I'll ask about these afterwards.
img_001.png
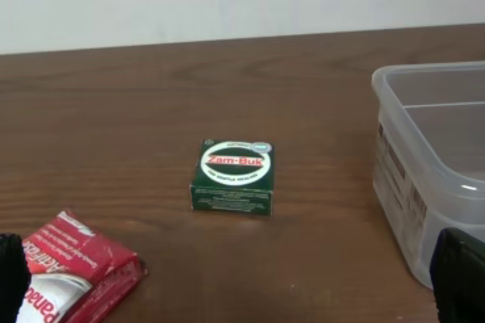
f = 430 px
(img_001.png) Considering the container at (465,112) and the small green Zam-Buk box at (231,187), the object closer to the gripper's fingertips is the small green Zam-Buk box.
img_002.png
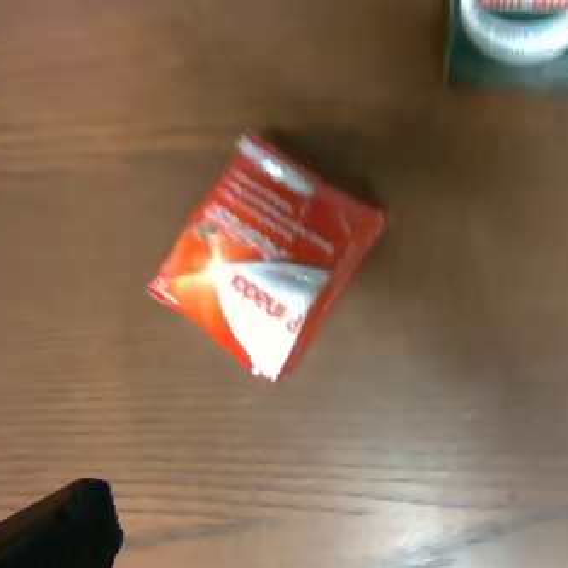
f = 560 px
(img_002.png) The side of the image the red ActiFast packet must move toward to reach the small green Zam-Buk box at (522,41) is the right.
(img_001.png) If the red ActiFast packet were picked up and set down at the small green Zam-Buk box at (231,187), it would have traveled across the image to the right.
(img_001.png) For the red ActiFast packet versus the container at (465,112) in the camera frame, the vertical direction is down.
